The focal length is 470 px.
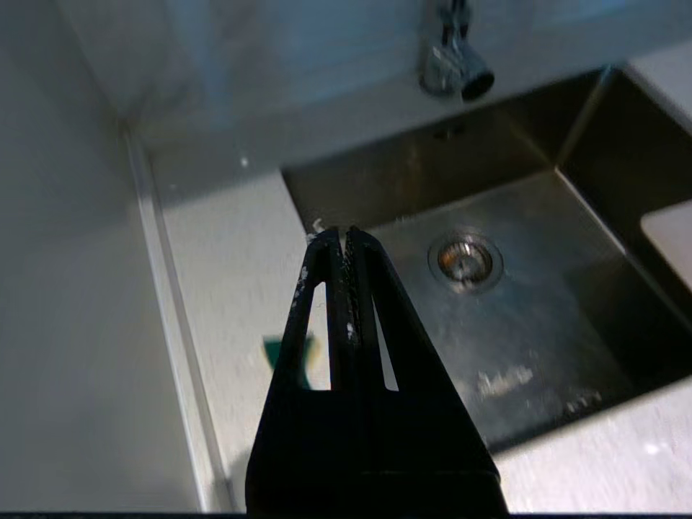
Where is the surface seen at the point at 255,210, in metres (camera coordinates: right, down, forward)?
(-0.111, -0.059, 0.561)

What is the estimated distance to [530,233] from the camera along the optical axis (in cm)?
76.0

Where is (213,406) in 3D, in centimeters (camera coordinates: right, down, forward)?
(-12.9, 14.3, 44.1)

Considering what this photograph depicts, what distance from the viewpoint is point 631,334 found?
26.61 inches

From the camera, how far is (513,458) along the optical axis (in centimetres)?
42.5

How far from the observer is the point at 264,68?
0.629 m

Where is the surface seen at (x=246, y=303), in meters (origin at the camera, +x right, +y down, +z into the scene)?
(-0.107, 0.047, 0.494)

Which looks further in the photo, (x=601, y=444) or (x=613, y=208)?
(x=613, y=208)

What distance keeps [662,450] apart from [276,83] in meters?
0.597

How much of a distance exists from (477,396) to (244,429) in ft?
1.120

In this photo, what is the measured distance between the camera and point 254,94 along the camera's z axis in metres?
0.653

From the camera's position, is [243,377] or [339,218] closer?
[243,377]

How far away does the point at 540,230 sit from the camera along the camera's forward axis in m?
0.763

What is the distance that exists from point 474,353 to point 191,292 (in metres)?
0.397

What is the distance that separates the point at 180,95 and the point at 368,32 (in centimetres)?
26.8

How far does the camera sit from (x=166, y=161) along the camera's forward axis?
2.010ft

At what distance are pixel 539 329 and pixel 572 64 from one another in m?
0.366

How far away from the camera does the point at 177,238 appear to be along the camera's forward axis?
0.546 m

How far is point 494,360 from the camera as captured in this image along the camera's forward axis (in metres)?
0.664

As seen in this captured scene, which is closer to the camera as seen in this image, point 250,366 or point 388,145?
point 250,366

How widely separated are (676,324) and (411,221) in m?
0.390
